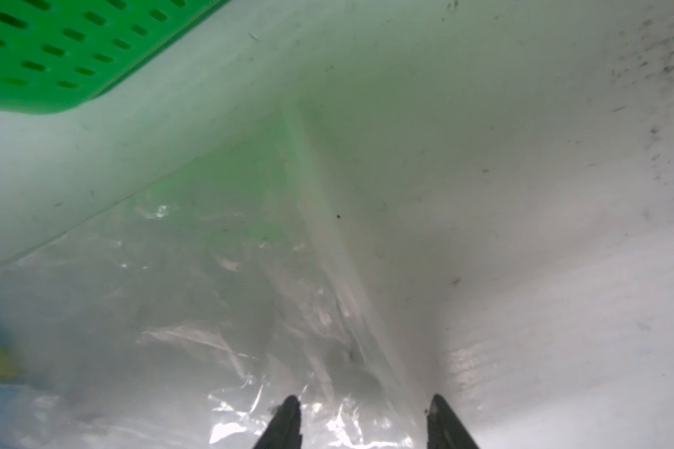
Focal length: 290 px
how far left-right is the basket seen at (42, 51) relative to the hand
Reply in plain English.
It's 8.5 centimetres to the left.

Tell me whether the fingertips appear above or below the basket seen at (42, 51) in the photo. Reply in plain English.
The fingertips appear below the basket seen at (42, 51) in the photo.

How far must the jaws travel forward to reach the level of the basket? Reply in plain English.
Around 2.8 centimetres forward.

